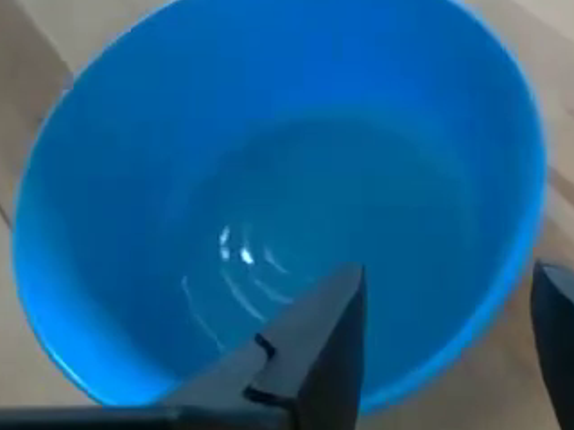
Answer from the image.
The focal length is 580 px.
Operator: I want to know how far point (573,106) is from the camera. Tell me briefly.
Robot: Roughly 0.167 metres from the viewpoint.
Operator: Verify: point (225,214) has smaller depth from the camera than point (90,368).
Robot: no
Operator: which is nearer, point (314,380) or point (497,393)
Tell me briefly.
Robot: Point (314,380), I think.
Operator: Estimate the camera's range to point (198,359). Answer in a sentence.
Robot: It's about 0.159 metres away.
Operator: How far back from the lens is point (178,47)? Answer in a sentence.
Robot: It's roughly 0.162 metres from the lens.
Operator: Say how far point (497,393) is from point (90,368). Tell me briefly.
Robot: 0.093 metres
